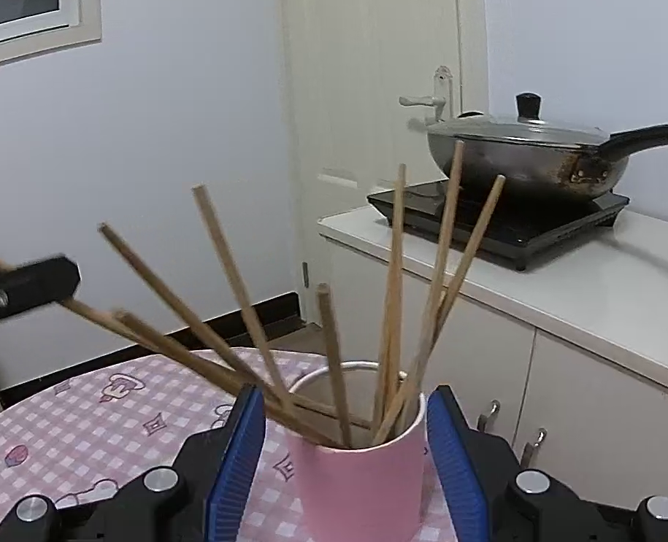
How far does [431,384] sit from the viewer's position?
0.573m

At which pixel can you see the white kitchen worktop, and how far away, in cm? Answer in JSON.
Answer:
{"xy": [637, 305], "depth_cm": 39.4}

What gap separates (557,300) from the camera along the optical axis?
421 mm

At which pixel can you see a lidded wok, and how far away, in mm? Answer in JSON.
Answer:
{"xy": [528, 150], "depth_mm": 499}

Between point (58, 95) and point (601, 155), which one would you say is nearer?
point (601, 155)

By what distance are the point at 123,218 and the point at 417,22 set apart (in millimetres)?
1188

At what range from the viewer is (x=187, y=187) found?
1.625 metres

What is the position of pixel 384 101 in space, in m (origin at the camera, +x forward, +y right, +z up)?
(1.227, 0.142, 0.488)

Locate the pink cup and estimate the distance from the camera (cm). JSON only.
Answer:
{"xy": [363, 478], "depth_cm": 21.7}

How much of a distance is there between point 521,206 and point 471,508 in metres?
0.572

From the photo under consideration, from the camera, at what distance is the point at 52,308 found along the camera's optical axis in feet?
4.770

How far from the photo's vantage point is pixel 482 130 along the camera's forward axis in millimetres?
566

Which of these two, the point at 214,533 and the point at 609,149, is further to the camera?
the point at 609,149

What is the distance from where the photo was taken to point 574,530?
59 mm

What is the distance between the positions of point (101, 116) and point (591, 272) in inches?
60.53

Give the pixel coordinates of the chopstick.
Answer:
(104,319)

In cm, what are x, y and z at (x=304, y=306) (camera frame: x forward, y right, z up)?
(198.5, -12.9, -15.4)

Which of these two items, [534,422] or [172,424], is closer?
[172,424]

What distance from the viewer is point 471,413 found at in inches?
20.53

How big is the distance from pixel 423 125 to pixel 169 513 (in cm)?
116.9

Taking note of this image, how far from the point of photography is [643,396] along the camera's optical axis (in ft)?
1.043
